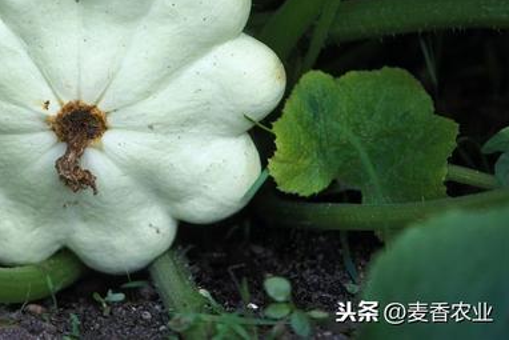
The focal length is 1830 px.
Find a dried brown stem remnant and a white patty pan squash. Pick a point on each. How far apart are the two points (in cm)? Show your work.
Dried brown stem remnant: at (77, 140), depth: about 82.2 cm
White patty pan squash: at (85, 103), depth: about 82.8 cm
Difference in the image plane: about 1.7 cm
Depth difference = 82.8 - 82.2 = 0.6 cm
Total distance = sqrt(difference in the image plane^2 + depth difference^2) = sqrt(1.7^2 + 0.6^2) = 1.8 cm
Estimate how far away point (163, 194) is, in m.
0.86
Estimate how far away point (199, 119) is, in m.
0.85
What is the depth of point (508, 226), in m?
0.71
